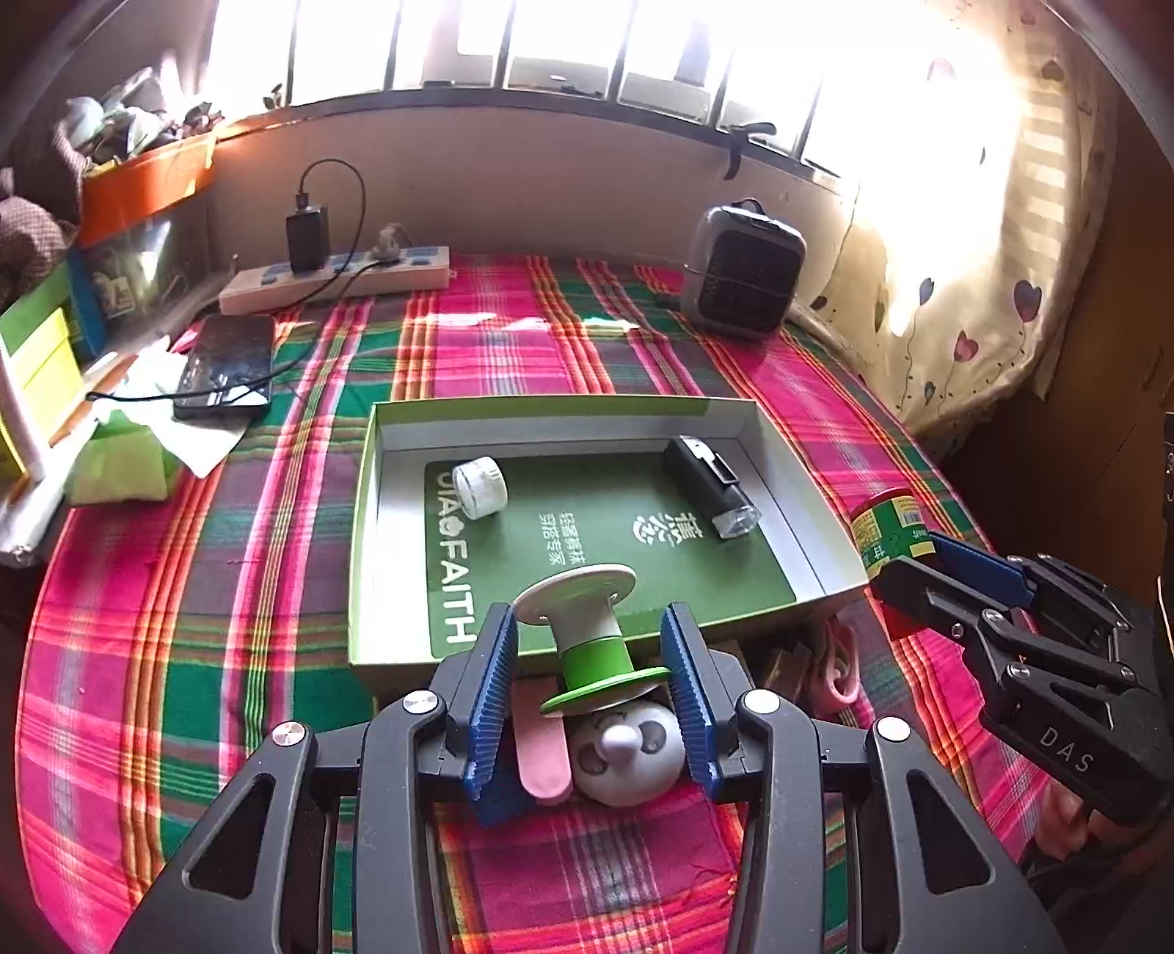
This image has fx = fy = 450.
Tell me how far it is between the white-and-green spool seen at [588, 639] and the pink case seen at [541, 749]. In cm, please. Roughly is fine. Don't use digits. six centimetres
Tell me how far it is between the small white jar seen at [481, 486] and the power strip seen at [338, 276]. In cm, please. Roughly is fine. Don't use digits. thirty-two centimetres
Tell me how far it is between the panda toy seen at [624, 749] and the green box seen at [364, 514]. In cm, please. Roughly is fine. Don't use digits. fourteen centimetres
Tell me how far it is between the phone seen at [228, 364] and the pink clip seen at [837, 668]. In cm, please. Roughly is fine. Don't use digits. forty-three centimetres
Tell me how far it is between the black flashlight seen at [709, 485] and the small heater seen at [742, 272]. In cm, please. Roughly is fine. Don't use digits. twenty-seven centimetres
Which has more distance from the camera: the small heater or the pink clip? the small heater
